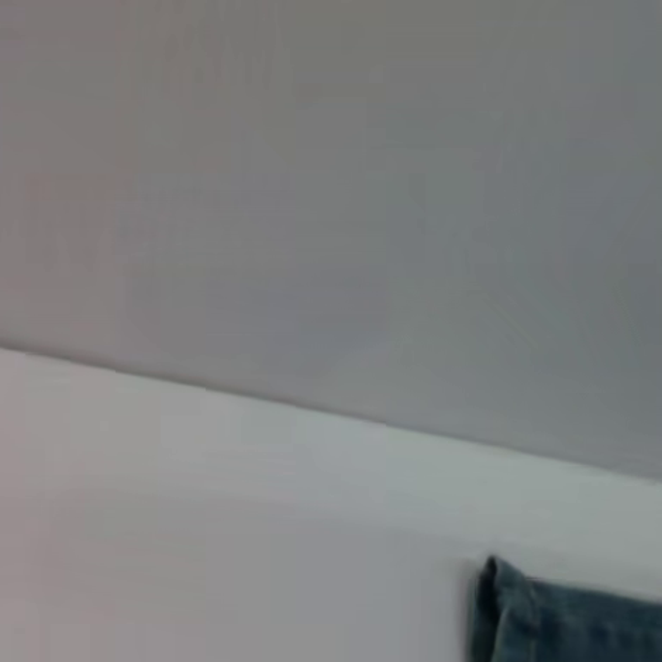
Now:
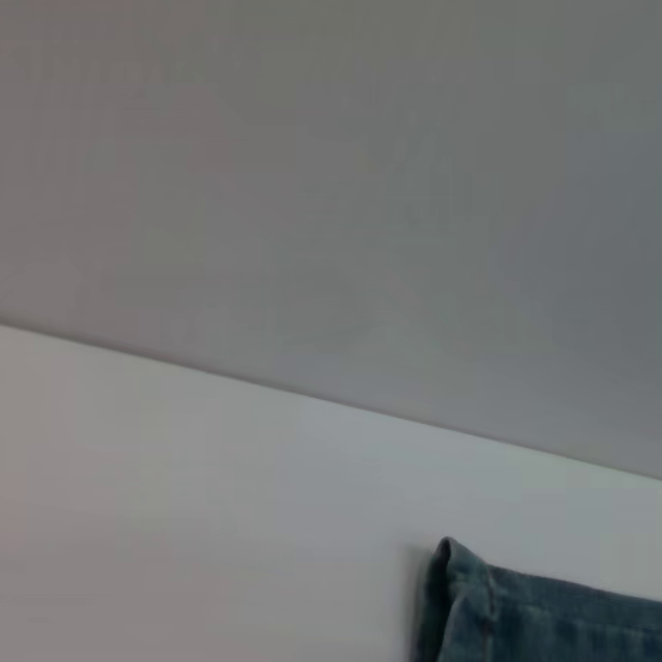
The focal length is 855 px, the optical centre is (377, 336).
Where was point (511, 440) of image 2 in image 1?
[534, 461]
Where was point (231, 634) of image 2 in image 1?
[308, 637]
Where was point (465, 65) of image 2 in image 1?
[478, 176]
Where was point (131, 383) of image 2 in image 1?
[214, 430]
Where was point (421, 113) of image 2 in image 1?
[445, 212]
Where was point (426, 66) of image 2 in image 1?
[446, 178]
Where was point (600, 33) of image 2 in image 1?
[587, 148]
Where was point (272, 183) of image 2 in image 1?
[325, 269]
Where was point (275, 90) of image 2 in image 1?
[326, 201]
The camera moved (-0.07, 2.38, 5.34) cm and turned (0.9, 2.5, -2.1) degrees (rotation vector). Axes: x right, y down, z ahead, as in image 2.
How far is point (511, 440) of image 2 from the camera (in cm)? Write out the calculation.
Match in image 1: (534, 461)
Lens distortion: small
With the camera's turn undone = (534, 461) rotated by (-0.9, -2.5, 2.1) degrees = (491, 479)
Parallax in y = 479 - 440 = 39 px
Pixels from centre = 479 - 336 = 143 px
Depth = (focal length * move down - pixels from centre * move ahead) / parallax = (855 * 2.38 - 143 * 5.34) / 39 = (2034.9 - 763.62) / 39 = 1271.28 / 39 = 32.6 cm
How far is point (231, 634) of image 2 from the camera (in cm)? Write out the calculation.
Match in image 1: (308, 637)
Lens distortion: small
With the camera's turn undone = (308, 637) rotated by (-0.9, -2.5, 2.1) degrees = (258, 650)
Parallax in x = 258 - 231 = 27 px
Pixels from centre = 258 - 377 = -119 px
Depth = (focal length * move right - pixels from centre * move ahead) / parallax = (855 * (-0.07) - (-119) * 5.34) / 27 = (-59.85 - (-635.46)) / 27 = 575.61 / 27 = 21.3 cm
